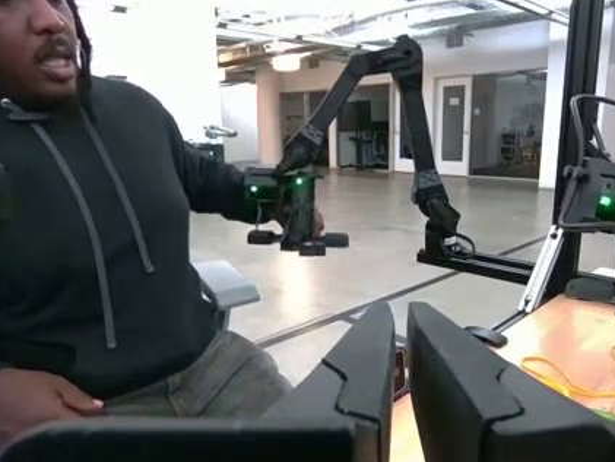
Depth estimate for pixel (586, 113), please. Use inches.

Looks like 25.3 in.

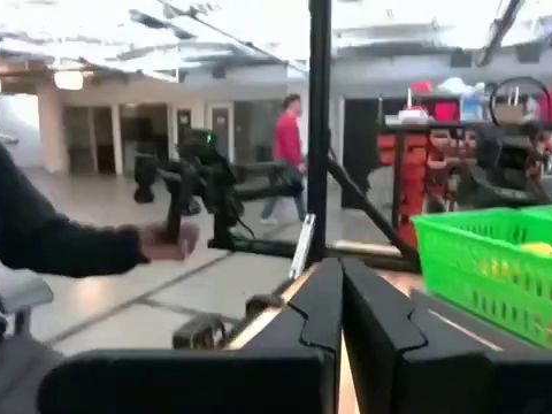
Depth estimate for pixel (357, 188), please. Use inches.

Looks like 30.2 in.

